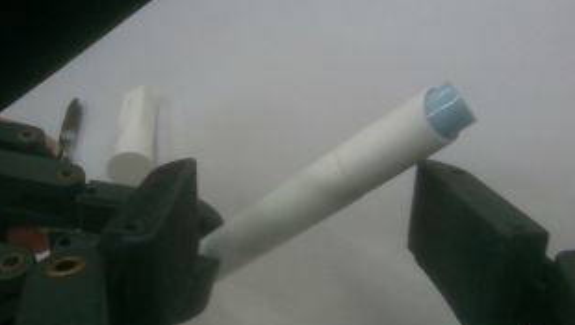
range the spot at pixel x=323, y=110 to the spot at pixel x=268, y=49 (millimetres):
100
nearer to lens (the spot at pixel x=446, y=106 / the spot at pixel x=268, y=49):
spot at pixel x=446, y=106
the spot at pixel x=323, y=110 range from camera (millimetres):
228
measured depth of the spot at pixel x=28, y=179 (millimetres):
97
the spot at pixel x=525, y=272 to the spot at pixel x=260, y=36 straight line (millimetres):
288
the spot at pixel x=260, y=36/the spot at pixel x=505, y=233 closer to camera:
spot at pixel x=505, y=233
